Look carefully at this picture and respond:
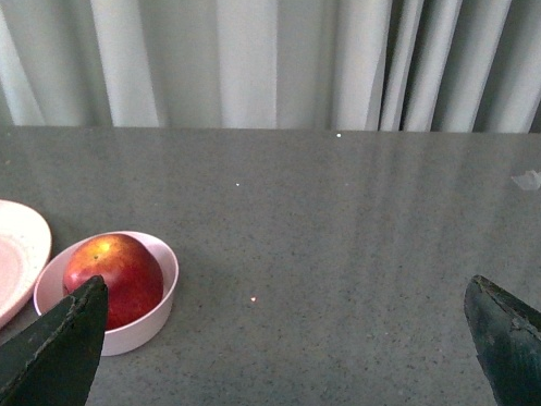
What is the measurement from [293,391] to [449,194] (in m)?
0.347

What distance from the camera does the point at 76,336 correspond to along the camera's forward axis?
0.083 meters

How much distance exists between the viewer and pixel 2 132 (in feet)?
2.225

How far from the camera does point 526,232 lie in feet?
1.655

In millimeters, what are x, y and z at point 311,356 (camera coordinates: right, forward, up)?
(34, 363, -127)

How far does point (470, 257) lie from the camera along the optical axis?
46.6cm

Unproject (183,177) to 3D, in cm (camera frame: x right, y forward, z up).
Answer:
(-11.7, 58.0, 3.4)

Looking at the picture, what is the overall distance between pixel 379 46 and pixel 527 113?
266mm

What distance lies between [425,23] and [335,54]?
13.2cm

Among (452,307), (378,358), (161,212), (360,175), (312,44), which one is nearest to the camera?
(378,358)

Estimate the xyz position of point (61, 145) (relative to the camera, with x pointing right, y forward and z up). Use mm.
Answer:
(-320, 645, 88)

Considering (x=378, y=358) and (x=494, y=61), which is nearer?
(x=378, y=358)

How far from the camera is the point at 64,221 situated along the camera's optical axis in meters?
0.496

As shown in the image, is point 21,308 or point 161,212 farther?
point 161,212

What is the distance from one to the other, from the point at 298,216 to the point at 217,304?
0.161m

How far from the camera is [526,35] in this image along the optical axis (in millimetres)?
626

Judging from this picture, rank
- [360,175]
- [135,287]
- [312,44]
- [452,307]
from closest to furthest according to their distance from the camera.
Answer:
[135,287] → [452,307] → [360,175] → [312,44]

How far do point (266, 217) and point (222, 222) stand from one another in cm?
5.2

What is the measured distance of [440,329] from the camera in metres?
0.389

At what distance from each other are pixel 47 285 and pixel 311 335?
0.766 feet

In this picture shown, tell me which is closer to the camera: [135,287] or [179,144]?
[135,287]

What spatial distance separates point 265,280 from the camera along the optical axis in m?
0.430

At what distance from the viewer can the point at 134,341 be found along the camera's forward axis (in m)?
0.351
